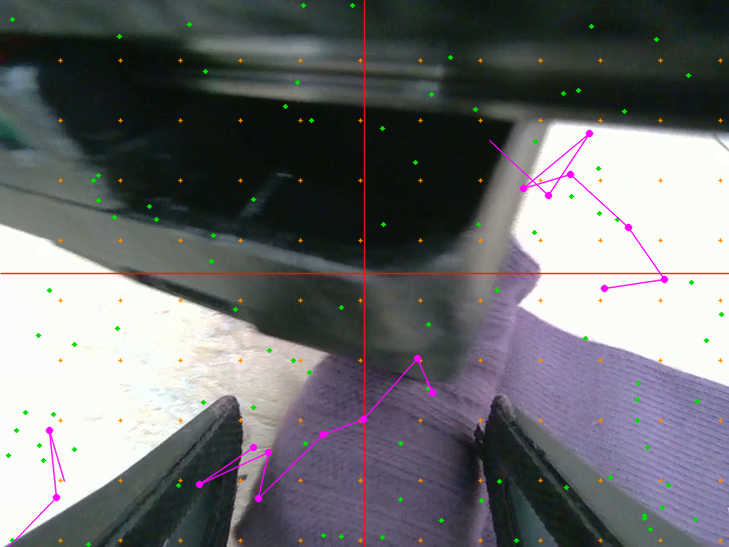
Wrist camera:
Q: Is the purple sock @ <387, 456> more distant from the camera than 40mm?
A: Yes
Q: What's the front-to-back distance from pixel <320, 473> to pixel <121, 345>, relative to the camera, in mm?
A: Along the optical axis, pixel <121, 345> is offset behind pixel <320, 473> by 30mm.
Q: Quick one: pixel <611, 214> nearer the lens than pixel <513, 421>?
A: No
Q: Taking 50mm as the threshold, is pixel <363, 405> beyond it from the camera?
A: Yes
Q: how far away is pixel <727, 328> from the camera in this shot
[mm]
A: From where the picture was taken, pixel <727, 328> is about 163mm away.
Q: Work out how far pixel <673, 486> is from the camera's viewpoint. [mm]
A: In this image, the depth of pixel <673, 486> is roughly 127mm.
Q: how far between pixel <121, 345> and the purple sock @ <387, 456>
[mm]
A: The distance of pixel <121, 345> from the purple sock @ <387, 456> is about 82mm.
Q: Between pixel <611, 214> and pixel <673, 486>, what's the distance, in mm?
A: The 3D distance between pixel <611, 214> and pixel <673, 486> comes to 98mm.
